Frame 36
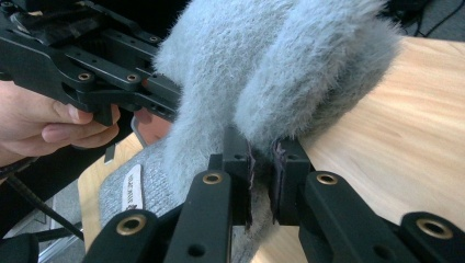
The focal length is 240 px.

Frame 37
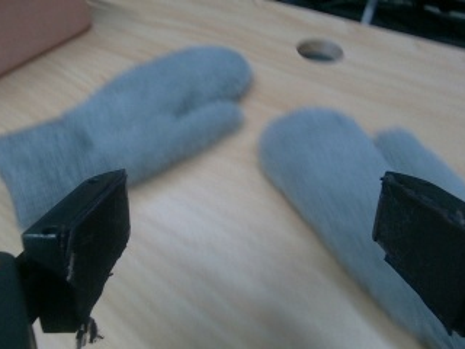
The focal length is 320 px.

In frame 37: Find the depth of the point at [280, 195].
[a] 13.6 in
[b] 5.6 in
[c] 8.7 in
c
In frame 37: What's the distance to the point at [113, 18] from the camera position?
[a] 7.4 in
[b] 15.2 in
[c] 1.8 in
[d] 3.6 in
b
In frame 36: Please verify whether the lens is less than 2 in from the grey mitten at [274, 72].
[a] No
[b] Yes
a
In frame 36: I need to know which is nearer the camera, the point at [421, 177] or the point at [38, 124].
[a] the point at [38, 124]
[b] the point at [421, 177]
a
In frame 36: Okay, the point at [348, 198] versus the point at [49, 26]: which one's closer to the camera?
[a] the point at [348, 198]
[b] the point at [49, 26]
a
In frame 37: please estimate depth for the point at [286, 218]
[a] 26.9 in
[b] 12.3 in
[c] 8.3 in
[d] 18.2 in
c
